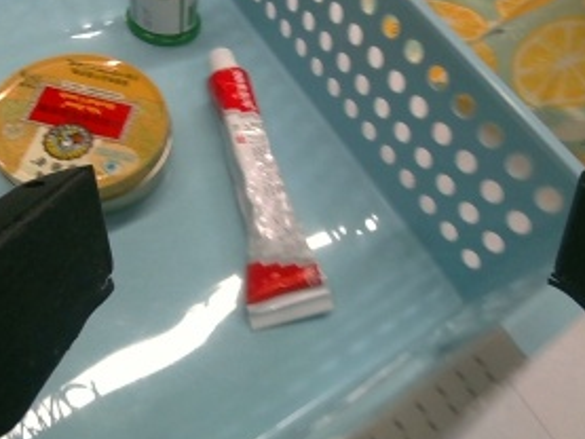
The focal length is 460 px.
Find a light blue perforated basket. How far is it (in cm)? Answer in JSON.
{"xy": [446, 110], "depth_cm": 17.4}
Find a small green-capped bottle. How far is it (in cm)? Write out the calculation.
Pixel: (163, 5)
Opposite edges: (127, 9), (197, 9)
Size in the image = 197 − 127 = 70 px
Actual size ≈ 3.5 cm
Depth = focal length × actual size ÷ size in the image = 460 × 3.5 ÷ 70 = 23.0 cm
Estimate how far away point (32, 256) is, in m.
0.065
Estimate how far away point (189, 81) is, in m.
0.236
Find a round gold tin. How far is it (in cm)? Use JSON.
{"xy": [74, 127], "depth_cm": 18.1}
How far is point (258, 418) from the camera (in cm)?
16.8
